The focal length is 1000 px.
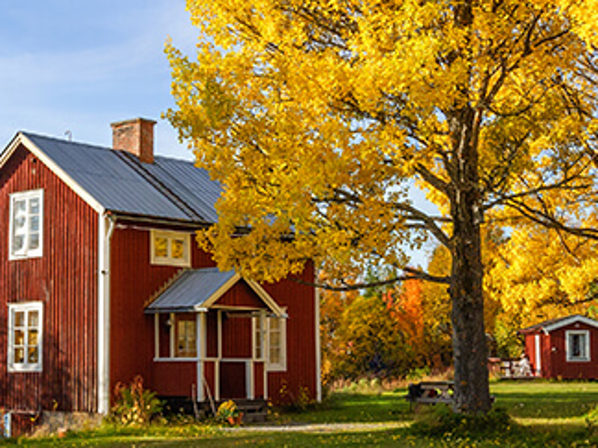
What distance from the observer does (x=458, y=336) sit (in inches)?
619

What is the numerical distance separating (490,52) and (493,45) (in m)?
0.20

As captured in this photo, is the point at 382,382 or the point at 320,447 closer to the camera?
the point at 320,447

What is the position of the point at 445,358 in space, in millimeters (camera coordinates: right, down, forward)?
(6770, 6225, 46594)

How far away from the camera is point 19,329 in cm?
2450

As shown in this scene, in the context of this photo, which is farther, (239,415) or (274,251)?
(239,415)

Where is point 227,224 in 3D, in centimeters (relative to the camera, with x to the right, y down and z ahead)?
(-113, 0, 1589)

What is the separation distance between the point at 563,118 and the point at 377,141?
11.5 ft

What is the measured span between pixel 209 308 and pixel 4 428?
6.35m

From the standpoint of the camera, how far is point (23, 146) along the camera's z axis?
2510 centimetres

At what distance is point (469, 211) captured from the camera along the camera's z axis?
15848 mm

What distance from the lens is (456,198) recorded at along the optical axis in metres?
15.8

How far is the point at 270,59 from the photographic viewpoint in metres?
15.2

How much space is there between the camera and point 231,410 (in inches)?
852

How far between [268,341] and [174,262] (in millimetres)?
3277

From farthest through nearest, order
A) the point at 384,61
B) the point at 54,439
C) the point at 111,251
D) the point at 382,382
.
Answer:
the point at 382,382, the point at 111,251, the point at 54,439, the point at 384,61

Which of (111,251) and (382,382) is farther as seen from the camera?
(382,382)

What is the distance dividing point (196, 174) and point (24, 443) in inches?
484

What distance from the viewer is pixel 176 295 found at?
2314cm

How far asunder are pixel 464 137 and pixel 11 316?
535 inches

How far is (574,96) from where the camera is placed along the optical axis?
64.6 ft

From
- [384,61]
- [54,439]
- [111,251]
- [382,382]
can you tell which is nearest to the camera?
[384,61]

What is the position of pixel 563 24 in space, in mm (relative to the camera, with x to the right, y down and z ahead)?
(4153, -3128, 15889)
